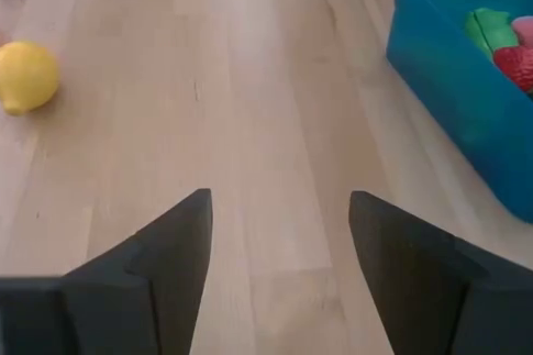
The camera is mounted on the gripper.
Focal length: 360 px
[request] How big is the sideways gap from the hand to the tupperware at (466, 103), and which way? A rough figure will do.
[reply] 5 inches right
[request] Find the depth of the tupperware at (466, 103). A rough figure will do.
[reply] 9 inches
